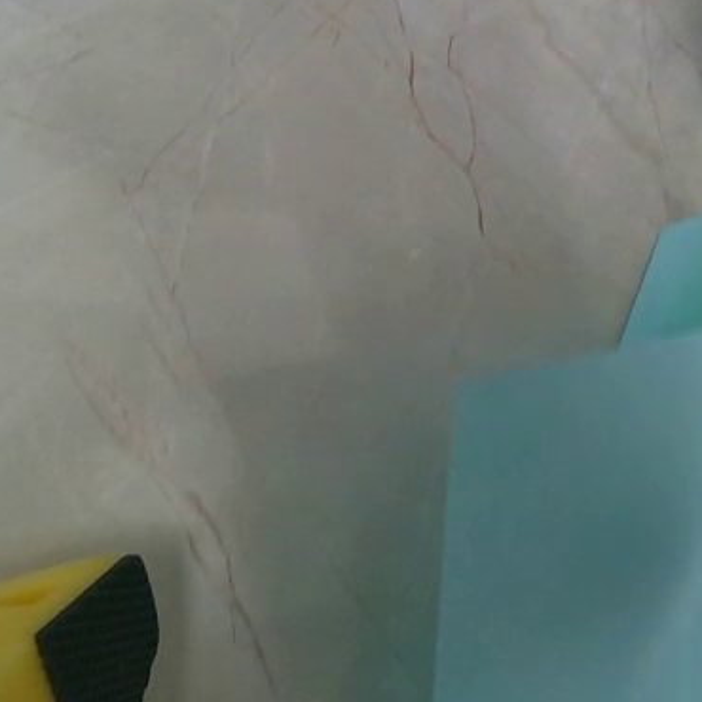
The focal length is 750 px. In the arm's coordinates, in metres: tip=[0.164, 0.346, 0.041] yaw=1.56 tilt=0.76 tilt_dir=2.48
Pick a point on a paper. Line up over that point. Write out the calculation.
Paper: at (640, 661)
Spot straight below the gripper: (355, 551)
Gap right in the picture ≈ 0.053 m
Gap up in the picture ≈ -0.024 m
Picture right, in the arm's axes = (cos(yaw), sin(yaw)) = (cos(1.56), sin(1.56)) = (0.011, 1.000)
Picture up, in the arm's axes = (-sin(yaw), cos(yaw)) = (-1.000, 0.011)
Move = gap right × picture right + gap up × picture up = 0.053 × (0.011, 1.000) + (-0.024) × (-1.000, 0.011) = (0.025, 0.053) m
Goal = tip + move = (0.164, 0.346) + (0.025, 0.053) = (0.189, 0.399) m
Distance to move = √(0.025² + 0.053²) = 0.059 m
Lined up before moving (within 0.02 m)? 0.059 ≥ 0.02, so no
